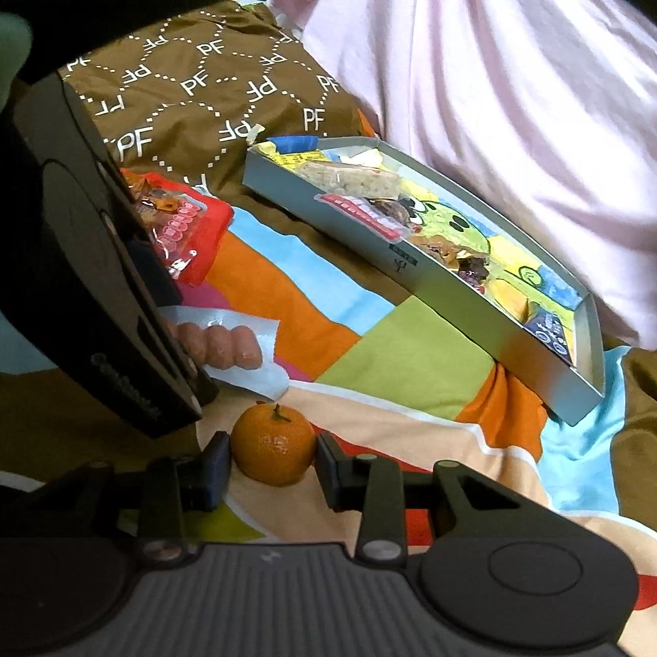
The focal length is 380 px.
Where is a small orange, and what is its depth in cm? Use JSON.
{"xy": [274, 444], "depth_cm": 13.4}
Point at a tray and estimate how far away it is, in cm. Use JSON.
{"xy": [497, 349], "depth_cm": 22.6}
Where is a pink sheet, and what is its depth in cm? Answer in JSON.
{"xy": [497, 100], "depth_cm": 35.5}
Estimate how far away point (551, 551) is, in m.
0.04
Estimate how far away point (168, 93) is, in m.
0.31
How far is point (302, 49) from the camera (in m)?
0.35
